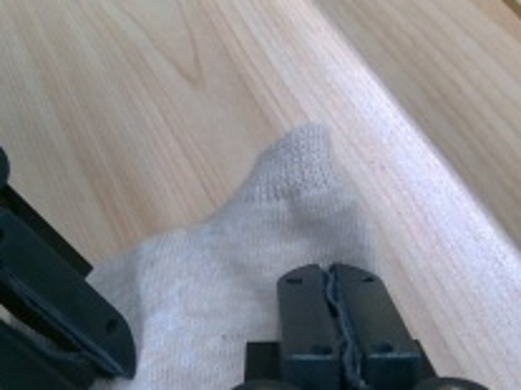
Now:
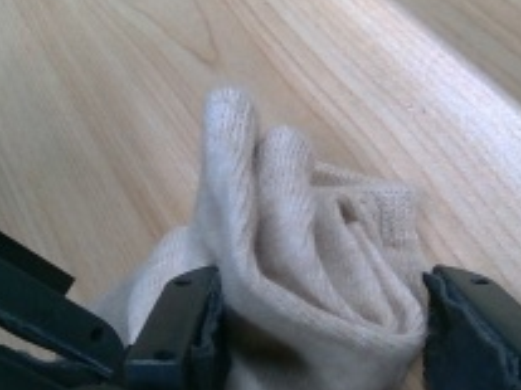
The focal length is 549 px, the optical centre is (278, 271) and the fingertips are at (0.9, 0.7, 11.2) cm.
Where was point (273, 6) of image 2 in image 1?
[259, 43]
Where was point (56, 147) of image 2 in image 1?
[19, 125]
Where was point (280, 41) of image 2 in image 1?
[262, 77]
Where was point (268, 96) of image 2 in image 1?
[244, 124]
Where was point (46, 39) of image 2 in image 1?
[19, 14]
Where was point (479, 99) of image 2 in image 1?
[429, 168]
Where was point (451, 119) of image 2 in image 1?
[405, 180]
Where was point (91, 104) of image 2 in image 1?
[63, 91]
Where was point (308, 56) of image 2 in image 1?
[286, 96]
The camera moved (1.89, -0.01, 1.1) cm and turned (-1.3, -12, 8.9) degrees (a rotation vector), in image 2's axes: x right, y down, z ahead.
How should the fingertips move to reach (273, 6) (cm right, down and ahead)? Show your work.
Match in image 1: (259, 43)
Lens distortion: small
Without the rotation = (259, 43) rotated by (1.3, 12, -8.9) degrees = (338, 23)
Parallax in x = 338 - 273 = 65 px
Pixels from centre = 338 - 278 = 60 px
Depth = (focal length · move right - pixels from centre · move ahead) / parallax = (549 · 1.89 - 60 · 1.1) / 65 = (1037.61 - 66) / 65 = 971.61 / 65 = 14.9 cm
Right of the camera = (x - centre x) · depth / focal length = (273 - 278) · 14.9 / 549 = -0.1 cm
Down from the camera = (y - centre y) · depth / focal length = (6 - 271) · 14.9 / 549 = -7.2 cm
From the fingertips = (right, down, depth) - fingertips = (-0.1, -7.2, 14.9) - (0.9, 0.7, 11.2) = (-1.0, -7.9, 3.7) cm
Between the fingers? no
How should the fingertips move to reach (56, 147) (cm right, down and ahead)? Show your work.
Match in image 1: (19, 125)
Lens distortion: small
Without the rotation = (19, 125) rotated by (1.3, 12, -8.9) degrees = (129, 154)
Parallax in x = 129 - 56 = 73 px
Pixels from centre = 129 - 278 = -149 px
Depth = (focal length · move right - pixels from centre · move ahead) / parallax = (549 · 1.89 - (-149) · 1.1) / 73 = (1037.61 - (-163.9)) / 73 = 1201.51 / 73 = 16.5 cm
Right of the camera = (x - centre x) · depth / focal length = (56 - 278) · 16.5 / 549 = -6.7 cm
Down from the camera = (y - centre y) · depth / focal length = (147 - 271) · 16.5 / 549 = -3.7 cm
From the fingertips = (right, down, depth) - fingertips = (-6.7, -3.7, 16.5) - (0.9, 0.7, 11.2) = (-7.6, -4.4, 5.3) cm
Between the fingers? no
